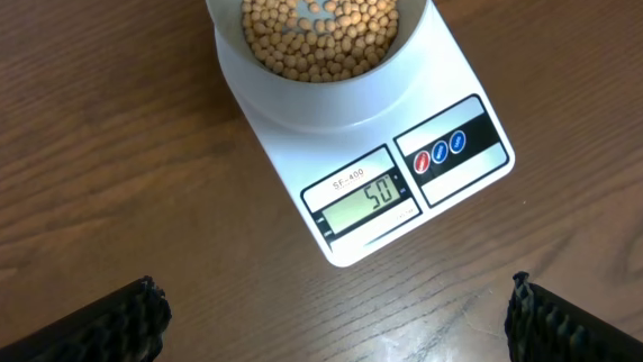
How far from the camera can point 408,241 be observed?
0.265 m

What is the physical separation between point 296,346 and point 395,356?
0.072m

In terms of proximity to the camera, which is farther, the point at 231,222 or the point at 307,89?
the point at 231,222

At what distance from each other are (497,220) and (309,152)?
0.148 meters

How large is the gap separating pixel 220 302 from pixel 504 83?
0.869ft

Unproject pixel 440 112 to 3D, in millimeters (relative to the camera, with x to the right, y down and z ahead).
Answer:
(82, -47, 247)

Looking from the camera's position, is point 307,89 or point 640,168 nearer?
point 307,89

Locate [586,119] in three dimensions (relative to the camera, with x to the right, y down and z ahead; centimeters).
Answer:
(20.2, -4.7, 26.6)

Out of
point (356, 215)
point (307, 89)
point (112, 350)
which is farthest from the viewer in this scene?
point (356, 215)

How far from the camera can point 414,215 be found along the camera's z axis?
0.821 ft

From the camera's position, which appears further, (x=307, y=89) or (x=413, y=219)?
(x=413, y=219)

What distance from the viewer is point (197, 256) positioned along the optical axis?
267 millimetres

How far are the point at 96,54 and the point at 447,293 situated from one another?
313 mm

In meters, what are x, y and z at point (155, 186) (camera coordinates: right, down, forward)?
(-0.120, 0.004, 0.269)

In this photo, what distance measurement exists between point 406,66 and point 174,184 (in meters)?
0.182

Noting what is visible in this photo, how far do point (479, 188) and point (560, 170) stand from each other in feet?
0.236

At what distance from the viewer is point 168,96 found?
0.272 metres

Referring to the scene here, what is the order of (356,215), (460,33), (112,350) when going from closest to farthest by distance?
(112,350) < (356,215) < (460,33)

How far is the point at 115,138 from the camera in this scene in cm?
27.1

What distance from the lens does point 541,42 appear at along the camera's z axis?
0.269 meters

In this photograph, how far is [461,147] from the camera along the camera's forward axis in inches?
9.80

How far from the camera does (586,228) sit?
26.3 centimetres

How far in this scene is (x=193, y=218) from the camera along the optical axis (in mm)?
268
